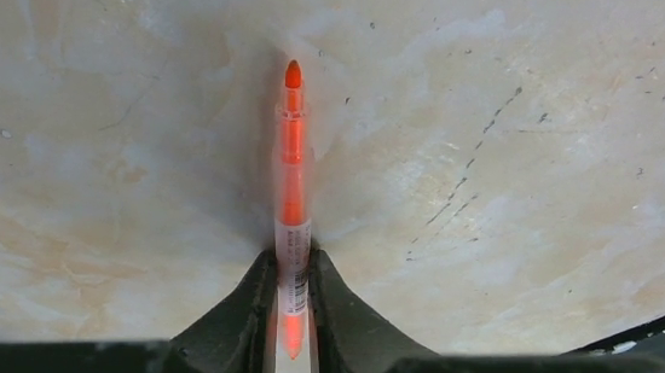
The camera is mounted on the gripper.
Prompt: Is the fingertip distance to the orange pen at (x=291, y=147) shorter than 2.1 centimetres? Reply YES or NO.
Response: NO

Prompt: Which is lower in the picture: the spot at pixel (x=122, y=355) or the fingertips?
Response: the spot at pixel (x=122, y=355)

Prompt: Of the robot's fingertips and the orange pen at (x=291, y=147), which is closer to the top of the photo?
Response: the orange pen at (x=291, y=147)

